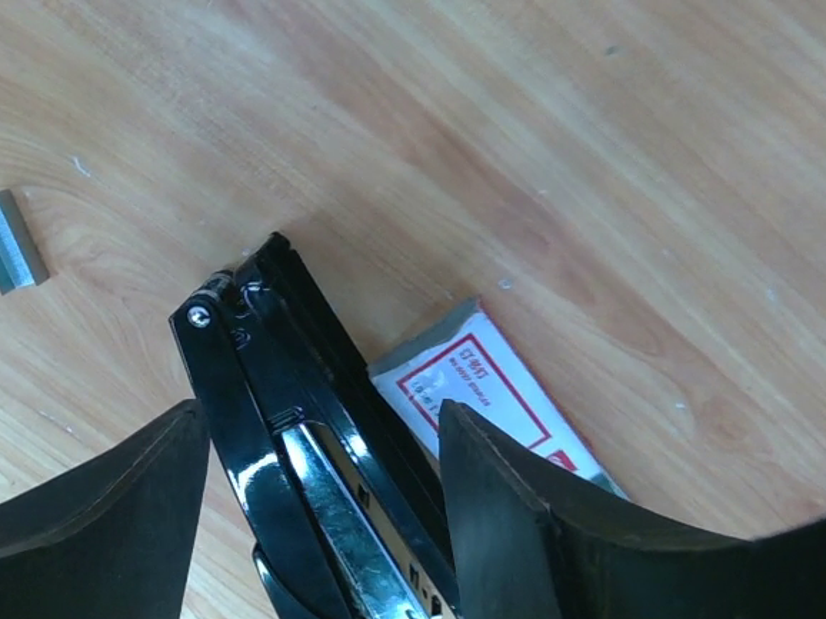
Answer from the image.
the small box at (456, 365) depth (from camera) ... 7 in
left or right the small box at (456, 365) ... right
